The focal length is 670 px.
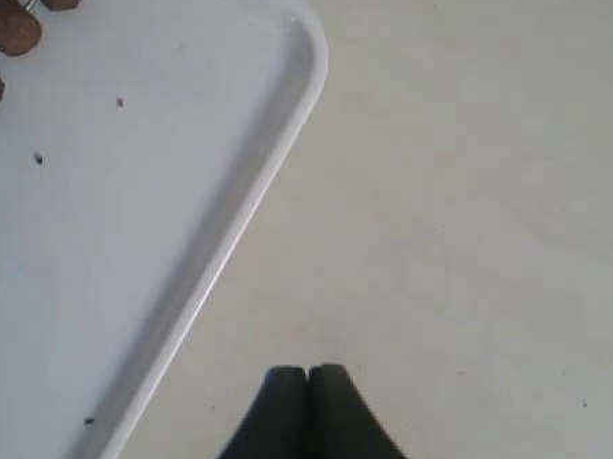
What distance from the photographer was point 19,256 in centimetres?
29.5

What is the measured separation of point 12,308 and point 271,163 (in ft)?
0.425

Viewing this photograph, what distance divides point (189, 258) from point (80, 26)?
0.365 feet

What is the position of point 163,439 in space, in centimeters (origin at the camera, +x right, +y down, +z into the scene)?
(-6.3, 9.2, 29.6)

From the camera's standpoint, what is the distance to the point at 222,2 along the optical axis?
11.46 inches

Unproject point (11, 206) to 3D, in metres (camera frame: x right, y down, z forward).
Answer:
(-0.128, -0.010, 0.294)

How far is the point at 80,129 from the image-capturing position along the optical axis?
29.3 centimetres

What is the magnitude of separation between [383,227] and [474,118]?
6.1cm

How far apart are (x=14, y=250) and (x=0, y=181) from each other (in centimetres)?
3.1

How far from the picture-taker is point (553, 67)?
0.953 feet

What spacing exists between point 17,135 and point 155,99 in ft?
0.205

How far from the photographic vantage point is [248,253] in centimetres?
29.4

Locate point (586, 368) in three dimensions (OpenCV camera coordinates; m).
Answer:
(0.118, 0.059, 0.289)

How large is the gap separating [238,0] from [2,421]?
210mm

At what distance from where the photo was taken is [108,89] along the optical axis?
0.292m

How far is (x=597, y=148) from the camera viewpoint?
0.949 ft

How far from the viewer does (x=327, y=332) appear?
0.293m

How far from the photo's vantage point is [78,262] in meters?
0.294
